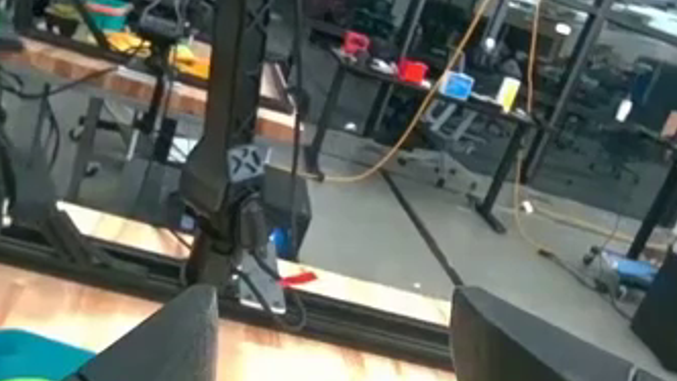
Of the spot at pixel column 457, row 68 and the spot at pixel column 66, row 243, nearest the camera position is the spot at pixel column 66, row 243.
distance from the spot at pixel column 23, row 194 to the spot at pixel column 600, row 92 is roughly 16.1 ft
Seen from the camera, the spot at pixel column 600, row 92 lies at a depth of 16.0 ft.
Ranking the spot at pixel column 594, row 219 and the spot at pixel column 23, row 194 by depth, the farther comes out as the spot at pixel column 594, row 219.
